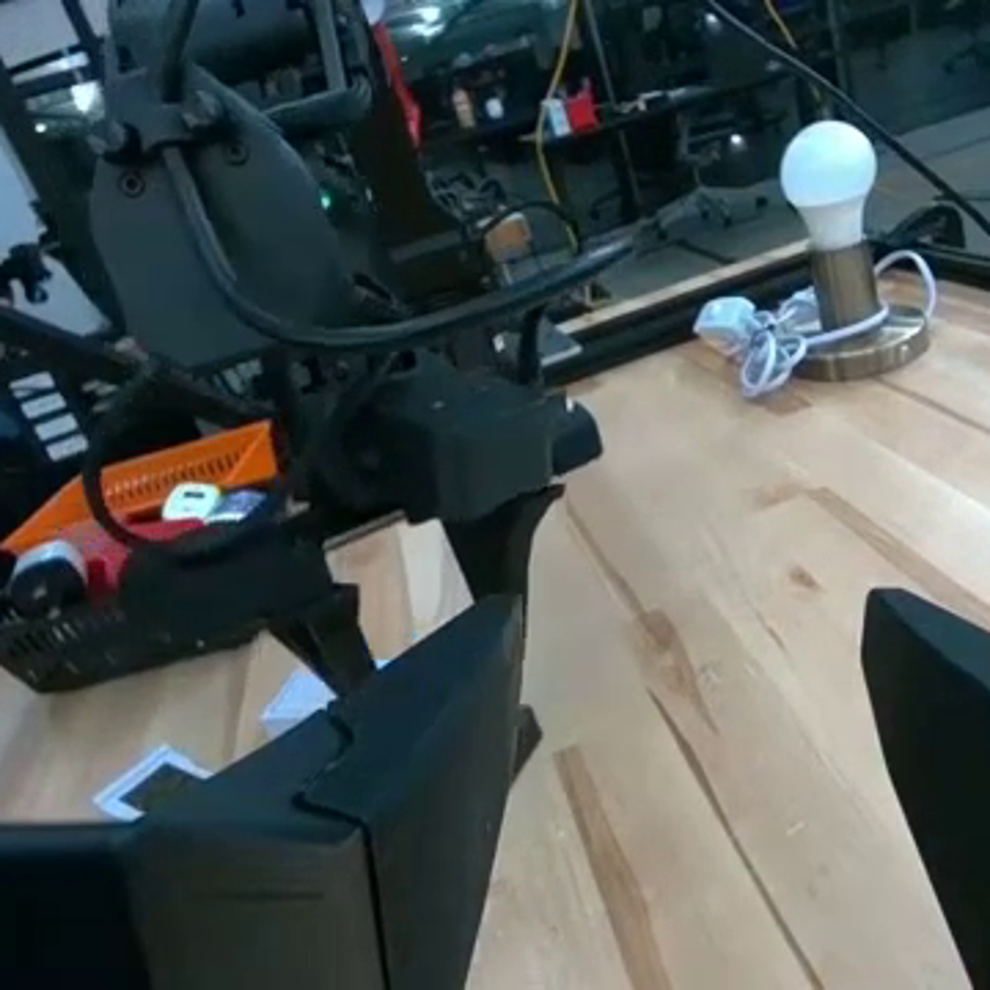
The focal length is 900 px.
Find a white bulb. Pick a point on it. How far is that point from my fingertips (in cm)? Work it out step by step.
Where the fingertips would meet: pixel (715, 641), depth ≈ 10.9 cm
White bulb: pixel (831, 155), depth ≈ 57.5 cm
Forward = object depth − fingertip depth = 57.5 − 10.9 = 46.6 cm
Right of the fingertips ≈ 12.0 cm
Down from the fingertips ≈ -23.2 cm
Straight-line distance = √(forward² + right² + down²) = √(46.6² + 12.0² + (-23.2)²) = 53.4 cm
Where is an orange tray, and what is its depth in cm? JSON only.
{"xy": [226, 457], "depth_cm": 63.1}
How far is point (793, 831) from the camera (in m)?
0.277
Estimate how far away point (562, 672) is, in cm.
38.2
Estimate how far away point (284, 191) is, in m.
0.234
